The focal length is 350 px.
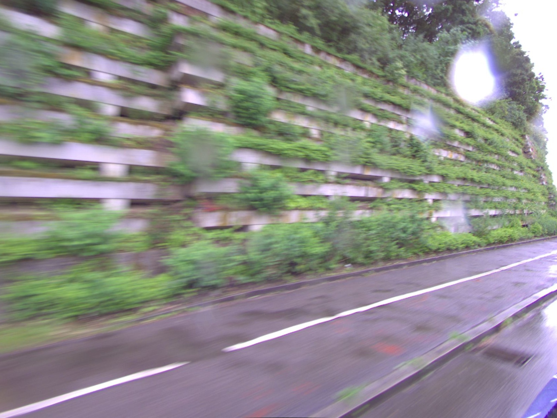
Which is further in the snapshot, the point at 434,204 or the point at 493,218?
the point at 493,218

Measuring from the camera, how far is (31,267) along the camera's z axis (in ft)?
14.2

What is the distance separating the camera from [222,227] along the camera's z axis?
6558 mm

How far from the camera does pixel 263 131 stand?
24.5 ft

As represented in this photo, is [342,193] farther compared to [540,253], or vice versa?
[540,253]

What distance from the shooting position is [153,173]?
645 centimetres

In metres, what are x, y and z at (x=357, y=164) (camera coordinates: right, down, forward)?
(2.09, -1.11, 9.05)

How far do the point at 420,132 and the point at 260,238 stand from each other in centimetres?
847

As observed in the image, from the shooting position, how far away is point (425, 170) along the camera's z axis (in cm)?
1092

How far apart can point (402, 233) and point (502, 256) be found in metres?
3.68

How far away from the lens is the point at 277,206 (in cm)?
659

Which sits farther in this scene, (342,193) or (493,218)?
(493,218)

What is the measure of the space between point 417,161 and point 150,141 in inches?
321

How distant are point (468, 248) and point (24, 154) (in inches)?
435

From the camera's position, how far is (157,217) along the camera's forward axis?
5697 mm

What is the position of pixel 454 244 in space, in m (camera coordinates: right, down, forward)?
(5.24, 1.01, 10.18)

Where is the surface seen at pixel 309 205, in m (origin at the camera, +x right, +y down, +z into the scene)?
(0.68, -0.07, 7.50)

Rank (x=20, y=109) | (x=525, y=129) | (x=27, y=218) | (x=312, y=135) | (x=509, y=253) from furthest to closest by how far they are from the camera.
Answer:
1. (x=525, y=129)
2. (x=509, y=253)
3. (x=312, y=135)
4. (x=20, y=109)
5. (x=27, y=218)

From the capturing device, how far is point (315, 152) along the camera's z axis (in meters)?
7.85

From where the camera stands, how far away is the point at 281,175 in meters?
7.06

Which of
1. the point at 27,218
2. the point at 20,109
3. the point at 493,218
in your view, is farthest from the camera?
the point at 493,218

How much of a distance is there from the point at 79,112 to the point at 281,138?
3.97m

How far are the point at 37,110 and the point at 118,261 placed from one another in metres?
2.75
